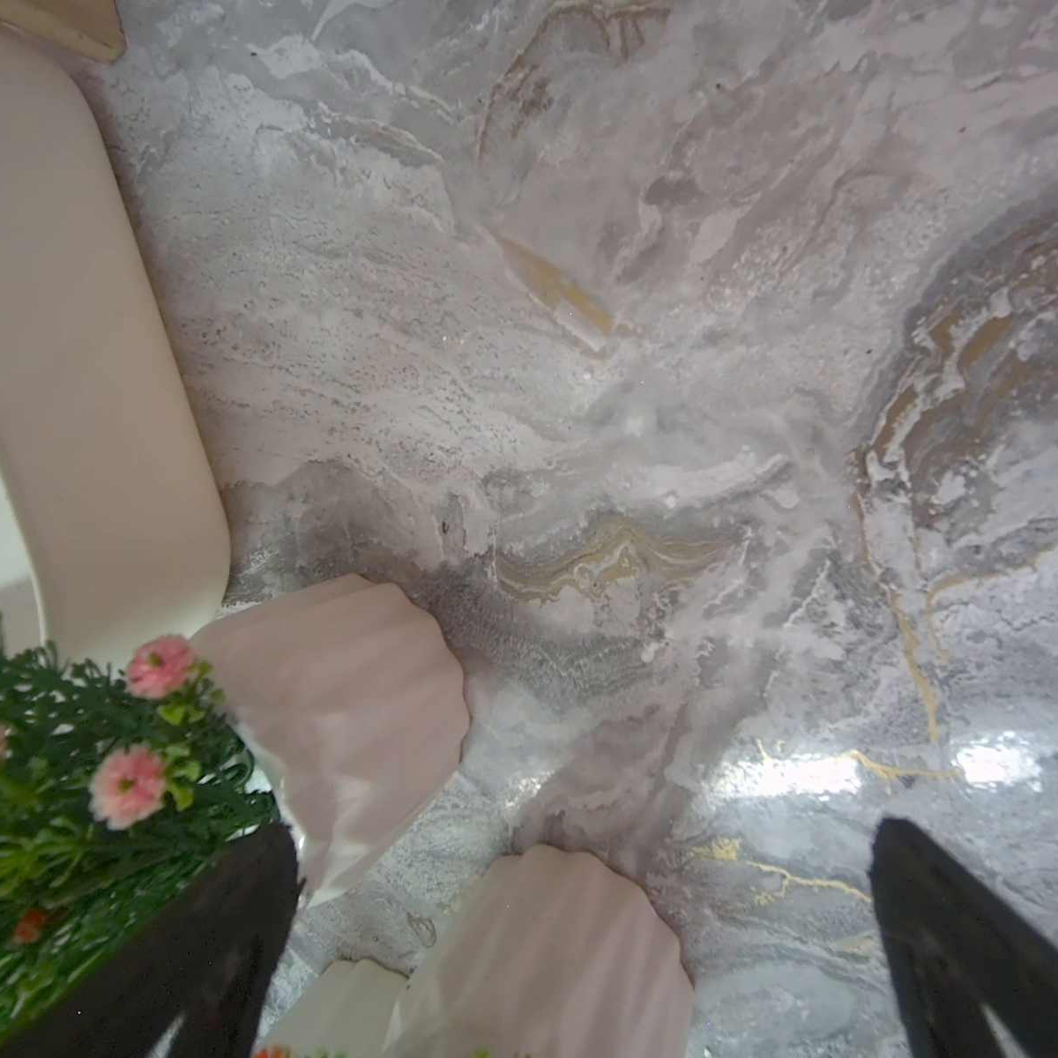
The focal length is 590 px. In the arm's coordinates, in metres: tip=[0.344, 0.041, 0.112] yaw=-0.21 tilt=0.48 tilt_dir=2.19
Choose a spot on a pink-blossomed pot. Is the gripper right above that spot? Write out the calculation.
Pink-blossomed pot: pixel (337, 674)
Going straight down, the gripper lands at: (693, 643)
Gap right in the picture ≈ -0.098 m
Gap up in the picture ≈ -0.006 m
Picture right, in the arm's axes = (cos(yaw), sin(yaw)) = (cos(-0.21), sin(-0.21)) = (0.978, -0.208)
Picture up, in the arm's axes = (-sin(yaw), cos(yaw)) = (0.208, 0.978)
Move = gap right · picture right + gap up · picture up = -0.098 · (0.978, -0.208) + (-0.006) · (0.208, 0.978) = (-0.097, 0.015) m
Goal = tip + move = (0.344, 0.041) + (-0.097, 0.015) = (0.247, 0.056) m
Length of the move = √((-0.097)² + 0.015²) = 0.098 m
Lined up (within 0.02 m)? 0.098 ≥ 0.02, so no
